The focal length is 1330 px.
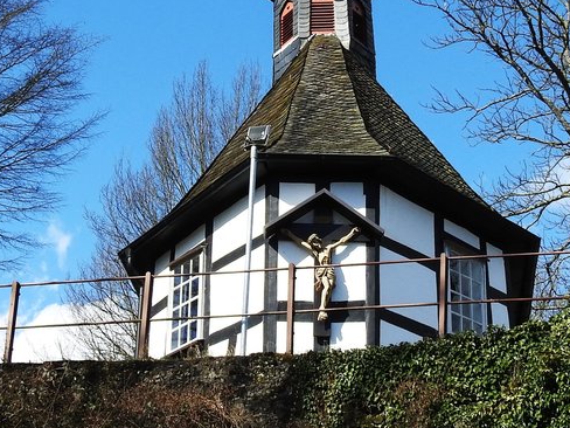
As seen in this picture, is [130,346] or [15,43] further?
[130,346]

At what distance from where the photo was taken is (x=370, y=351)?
49.0ft

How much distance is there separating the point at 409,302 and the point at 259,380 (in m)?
3.26

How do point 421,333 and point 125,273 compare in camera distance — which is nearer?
point 421,333

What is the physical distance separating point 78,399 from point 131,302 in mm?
11406

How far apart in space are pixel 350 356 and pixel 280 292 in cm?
249

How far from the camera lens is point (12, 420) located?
43.3 ft

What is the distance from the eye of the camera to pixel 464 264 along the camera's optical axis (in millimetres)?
18718

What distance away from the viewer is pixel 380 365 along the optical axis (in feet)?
48.4

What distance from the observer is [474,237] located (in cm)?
1935

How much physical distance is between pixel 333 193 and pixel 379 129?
2.05m

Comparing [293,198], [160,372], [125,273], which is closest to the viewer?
[160,372]

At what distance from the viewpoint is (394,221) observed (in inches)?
708

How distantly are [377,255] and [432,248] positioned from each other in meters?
1.27

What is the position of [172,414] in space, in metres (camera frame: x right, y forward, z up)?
(-1.18, 14.05, -2.11)

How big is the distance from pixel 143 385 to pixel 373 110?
23.6ft

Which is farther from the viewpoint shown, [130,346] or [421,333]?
[130,346]

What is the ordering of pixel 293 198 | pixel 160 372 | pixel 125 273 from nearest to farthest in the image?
pixel 160 372
pixel 293 198
pixel 125 273

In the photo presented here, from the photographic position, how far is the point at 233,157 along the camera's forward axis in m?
19.3

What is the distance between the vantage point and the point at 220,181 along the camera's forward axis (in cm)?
1832

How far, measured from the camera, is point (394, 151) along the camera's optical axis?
18839mm

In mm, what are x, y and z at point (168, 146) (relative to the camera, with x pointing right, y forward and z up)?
(-2458, 28242, 1423)

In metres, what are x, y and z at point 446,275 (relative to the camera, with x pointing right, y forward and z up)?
(2.01, 16.51, -0.76)
